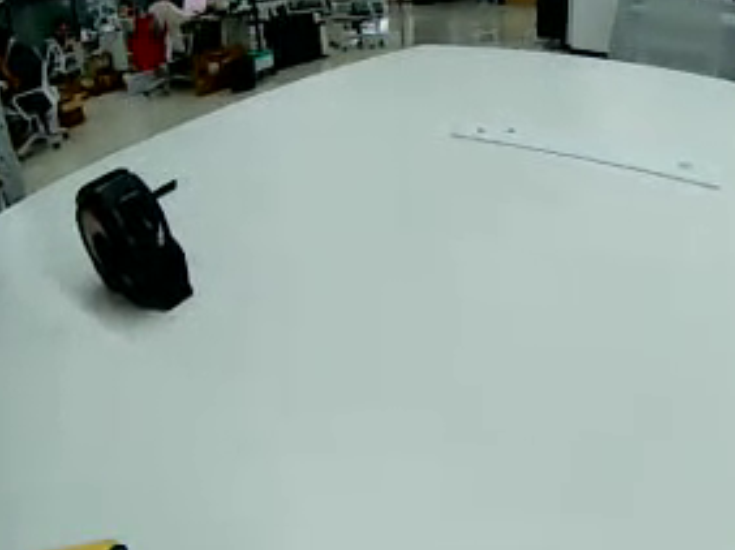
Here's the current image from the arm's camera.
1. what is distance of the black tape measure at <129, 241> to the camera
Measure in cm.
I'd say 31.5 cm.
